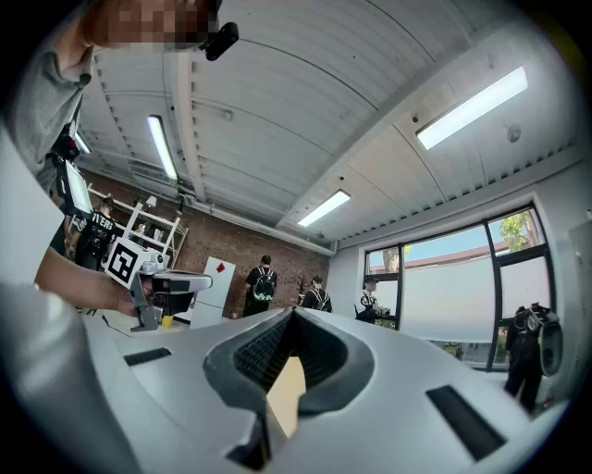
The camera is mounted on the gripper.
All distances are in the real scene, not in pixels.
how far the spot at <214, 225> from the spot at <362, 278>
3.74 m.
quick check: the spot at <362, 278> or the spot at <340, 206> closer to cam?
The spot at <340, 206>.
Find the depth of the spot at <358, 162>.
1.54 m.
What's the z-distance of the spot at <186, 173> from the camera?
2.22 m.
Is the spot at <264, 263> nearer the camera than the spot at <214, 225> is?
Yes.
